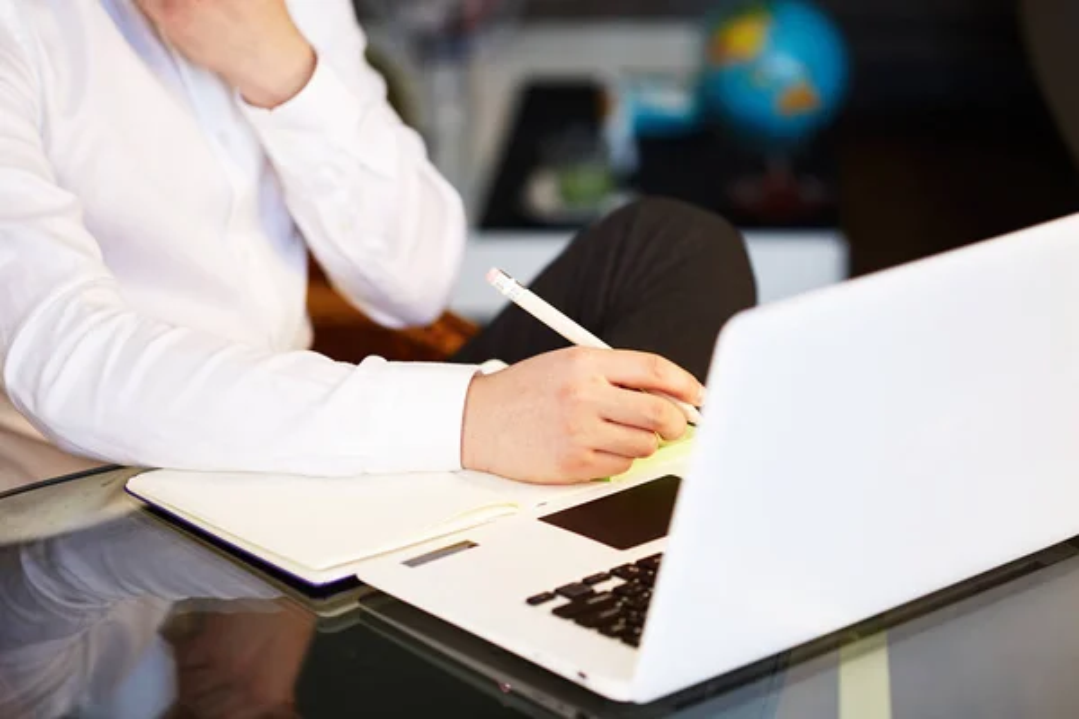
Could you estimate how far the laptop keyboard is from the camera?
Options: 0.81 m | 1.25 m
1.25 m
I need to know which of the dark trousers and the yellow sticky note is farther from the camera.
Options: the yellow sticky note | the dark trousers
the dark trousers
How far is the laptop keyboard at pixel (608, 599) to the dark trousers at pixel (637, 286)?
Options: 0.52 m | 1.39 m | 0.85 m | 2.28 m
0.52 m
